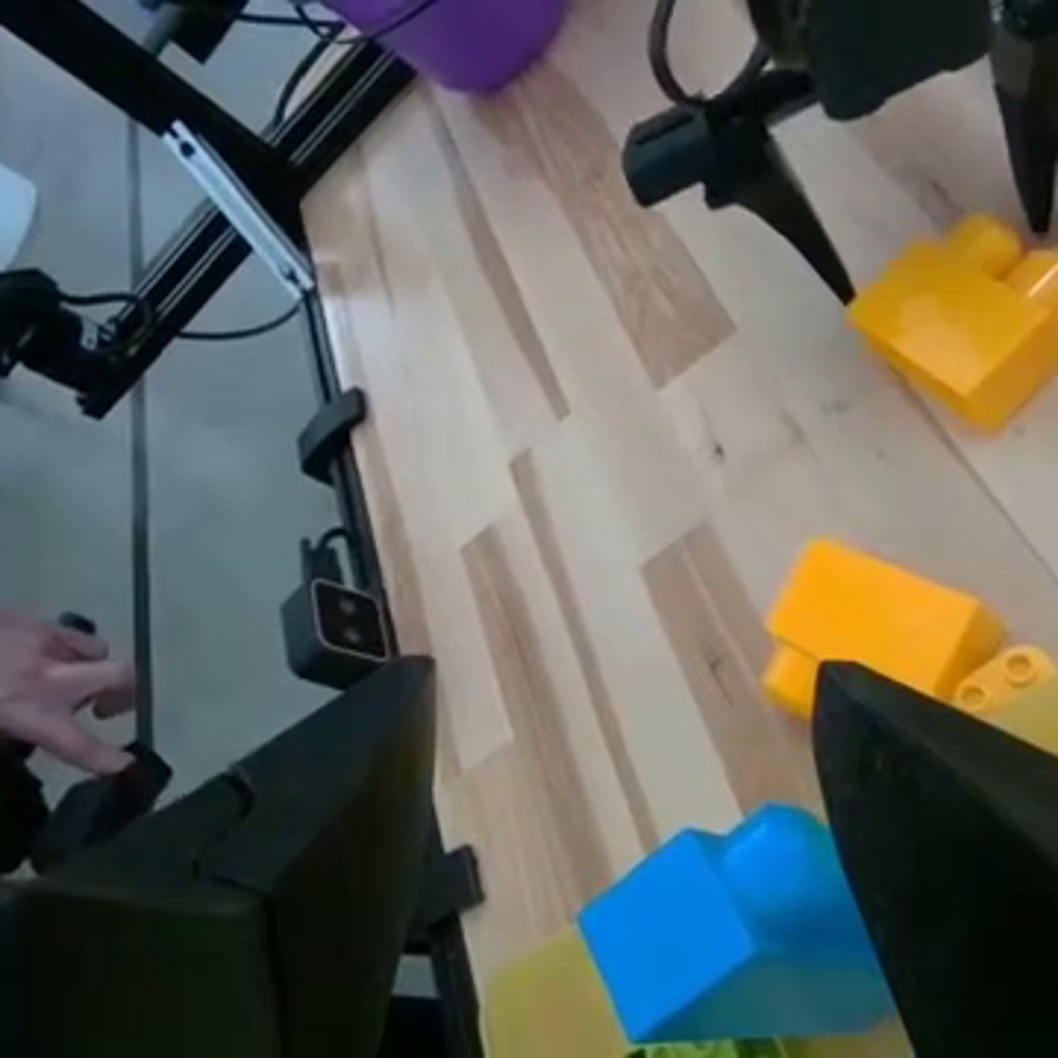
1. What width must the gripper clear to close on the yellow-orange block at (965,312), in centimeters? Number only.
6.6
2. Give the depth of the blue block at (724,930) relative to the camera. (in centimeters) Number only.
20.4
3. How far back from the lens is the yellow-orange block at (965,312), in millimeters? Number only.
328
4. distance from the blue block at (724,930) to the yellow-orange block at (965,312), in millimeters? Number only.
229
